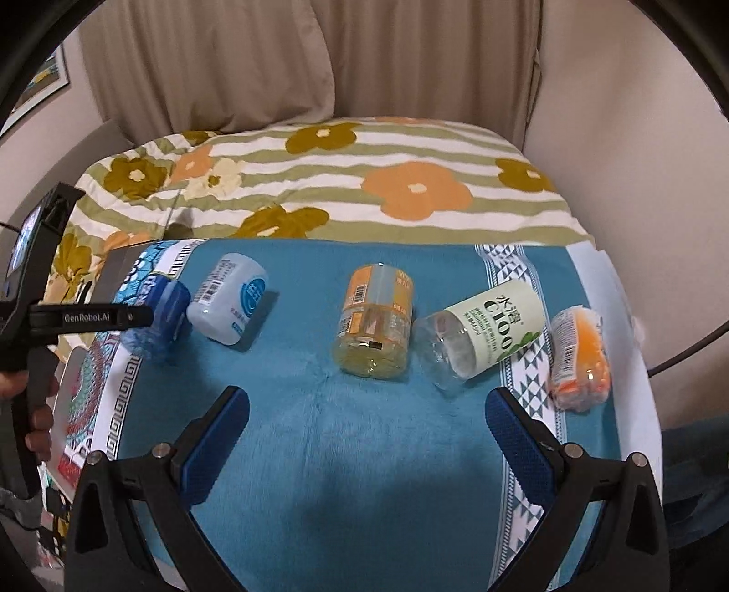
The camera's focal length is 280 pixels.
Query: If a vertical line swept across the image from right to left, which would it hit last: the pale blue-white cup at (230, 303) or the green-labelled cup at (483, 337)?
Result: The pale blue-white cup
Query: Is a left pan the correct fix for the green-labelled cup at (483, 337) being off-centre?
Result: No
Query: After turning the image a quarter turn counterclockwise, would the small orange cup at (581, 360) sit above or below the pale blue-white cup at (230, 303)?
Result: Above
